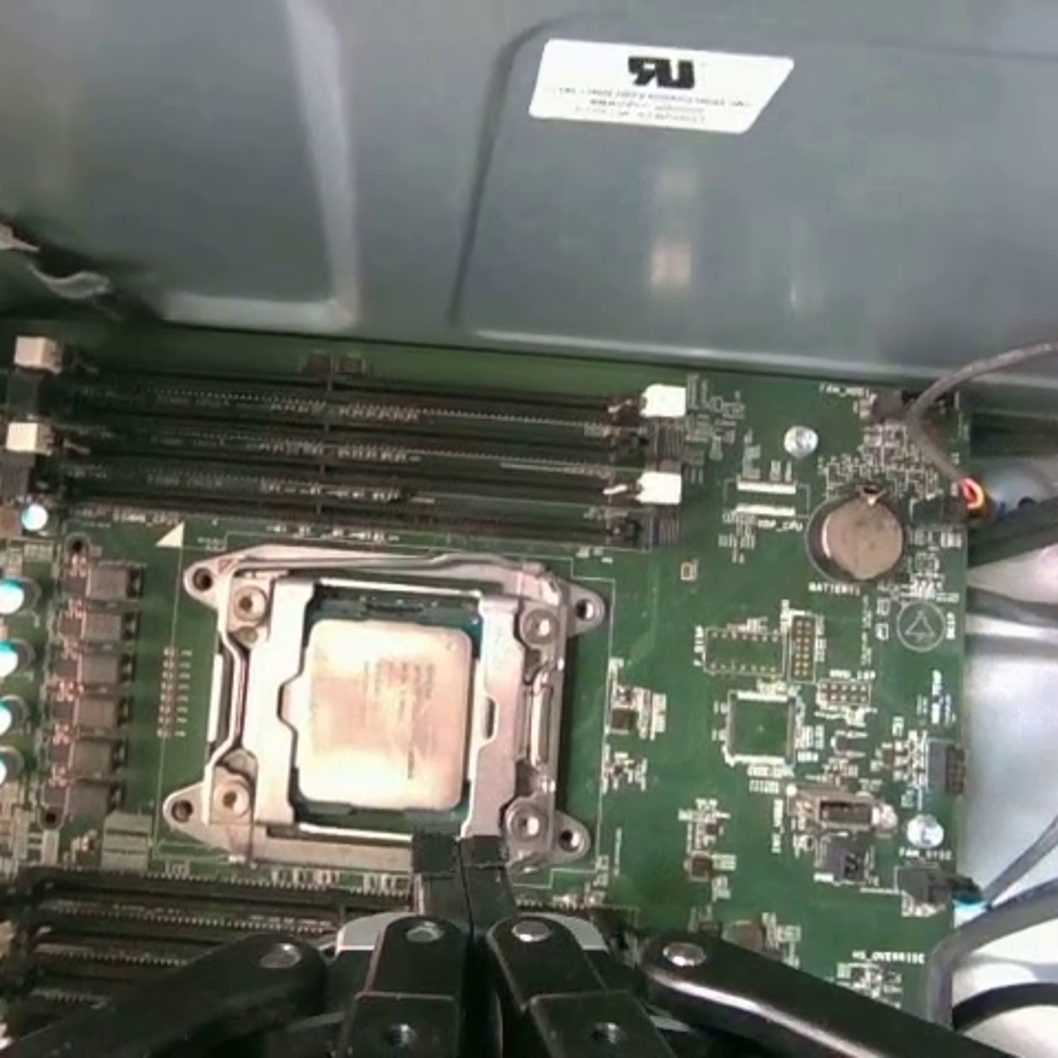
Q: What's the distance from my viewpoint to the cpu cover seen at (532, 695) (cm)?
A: I'd estimate 20.8 cm.
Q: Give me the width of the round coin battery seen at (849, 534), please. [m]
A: It's about 0.024 m across.
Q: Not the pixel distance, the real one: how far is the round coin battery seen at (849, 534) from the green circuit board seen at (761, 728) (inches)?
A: approx 2.1 in
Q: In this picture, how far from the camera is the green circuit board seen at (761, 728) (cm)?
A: About 21.5 cm.
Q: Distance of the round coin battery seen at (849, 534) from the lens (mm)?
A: 212 mm from the camera.
